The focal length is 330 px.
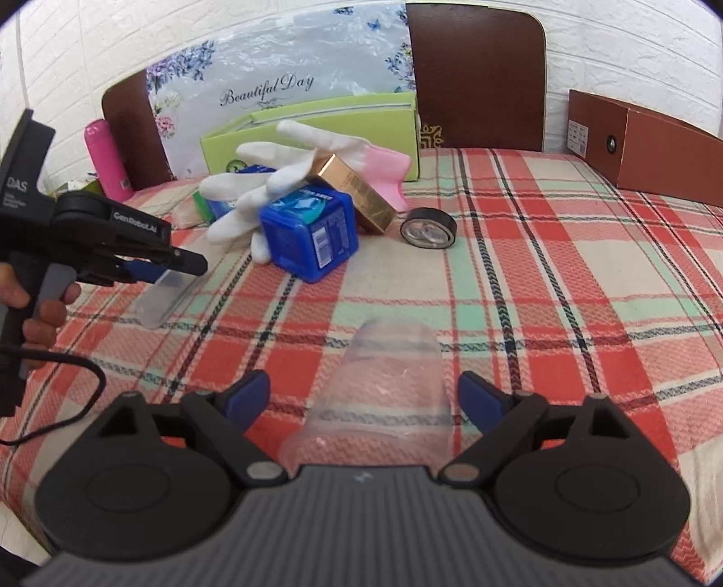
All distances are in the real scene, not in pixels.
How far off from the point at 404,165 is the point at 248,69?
0.349 m

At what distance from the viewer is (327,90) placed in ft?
1.497

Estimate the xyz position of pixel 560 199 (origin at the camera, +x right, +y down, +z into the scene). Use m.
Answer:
(0.223, -0.104, 0.321)

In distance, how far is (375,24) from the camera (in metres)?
0.380

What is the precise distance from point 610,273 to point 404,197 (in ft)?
0.711

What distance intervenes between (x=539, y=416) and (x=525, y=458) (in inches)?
0.91

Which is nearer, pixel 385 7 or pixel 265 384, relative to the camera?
pixel 265 384

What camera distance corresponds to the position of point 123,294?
27.9 centimetres

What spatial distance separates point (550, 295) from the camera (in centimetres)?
21.6

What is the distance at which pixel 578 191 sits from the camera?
1.082ft

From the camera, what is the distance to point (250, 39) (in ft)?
1.328

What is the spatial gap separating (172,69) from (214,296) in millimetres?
499

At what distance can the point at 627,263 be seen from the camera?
23.1cm

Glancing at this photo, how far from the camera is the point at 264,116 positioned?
48.8 cm

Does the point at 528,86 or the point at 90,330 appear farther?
the point at 528,86

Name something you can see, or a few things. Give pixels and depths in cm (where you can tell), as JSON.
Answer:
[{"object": "tub", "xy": [312, 237], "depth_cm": 23.2}, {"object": "stick", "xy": [165, 296], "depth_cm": 24.7}, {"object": "black tape roll", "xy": [428, 228], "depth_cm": 26.8}, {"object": "gold box", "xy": [357, 190], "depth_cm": 26.8}, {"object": "brown box", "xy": [646, 149]}]

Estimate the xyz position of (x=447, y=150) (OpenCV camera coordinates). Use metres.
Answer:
(0.128, -0.212, 0.460)

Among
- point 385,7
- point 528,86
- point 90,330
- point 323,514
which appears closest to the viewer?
point 323,514
